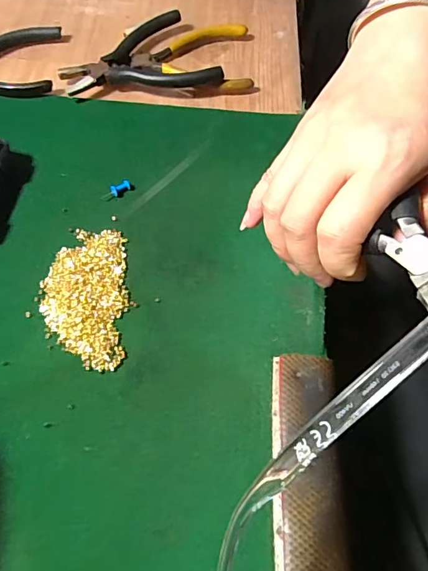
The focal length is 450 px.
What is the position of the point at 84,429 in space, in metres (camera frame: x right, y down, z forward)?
(-0.070, 0.073, 0.259)

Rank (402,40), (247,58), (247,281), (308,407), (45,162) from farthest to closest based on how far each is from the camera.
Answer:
(247,58), (45,162), (247,281), (308,407), (402,40)

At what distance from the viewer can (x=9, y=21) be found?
391 millimetres

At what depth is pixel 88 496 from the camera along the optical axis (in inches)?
9.78

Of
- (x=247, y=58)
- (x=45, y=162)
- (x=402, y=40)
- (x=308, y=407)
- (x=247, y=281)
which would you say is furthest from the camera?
(x=247, y=58)

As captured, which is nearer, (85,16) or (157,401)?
(157,401)

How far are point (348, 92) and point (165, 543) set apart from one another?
229 millimetres

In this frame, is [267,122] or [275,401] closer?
[275,401]

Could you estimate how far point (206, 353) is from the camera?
27.8 centimetres

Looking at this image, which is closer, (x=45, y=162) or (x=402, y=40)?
(x=402, y=40)

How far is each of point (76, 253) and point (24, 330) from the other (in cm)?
5.6

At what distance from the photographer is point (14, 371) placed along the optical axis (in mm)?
269

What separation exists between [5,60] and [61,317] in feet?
0.821

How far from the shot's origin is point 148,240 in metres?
0.305

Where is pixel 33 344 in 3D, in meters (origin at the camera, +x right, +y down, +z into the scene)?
(-0.106, 0.031, 0.274)

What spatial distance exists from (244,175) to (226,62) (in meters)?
0.130

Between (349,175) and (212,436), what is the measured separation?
6.25 inches

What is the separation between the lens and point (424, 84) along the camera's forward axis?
0.177 m

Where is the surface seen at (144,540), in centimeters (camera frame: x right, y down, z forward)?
(-3.4, 11.9, 24.4)

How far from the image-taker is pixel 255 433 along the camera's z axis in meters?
0.262

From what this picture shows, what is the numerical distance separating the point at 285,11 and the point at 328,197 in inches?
12.94

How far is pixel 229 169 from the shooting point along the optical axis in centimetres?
32.8

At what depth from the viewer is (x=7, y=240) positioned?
0.299 metres
